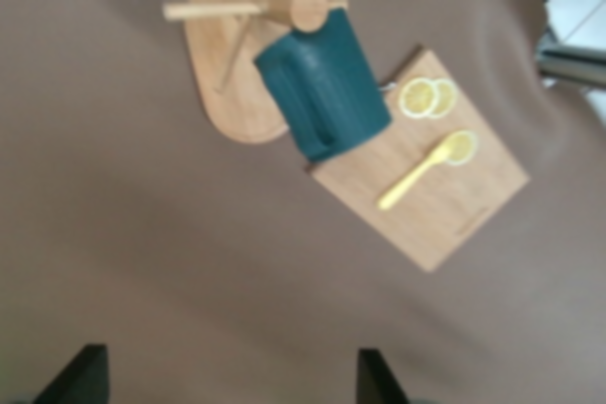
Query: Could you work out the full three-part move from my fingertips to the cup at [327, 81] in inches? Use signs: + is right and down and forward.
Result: (+2.3, -5.6, +5.8)
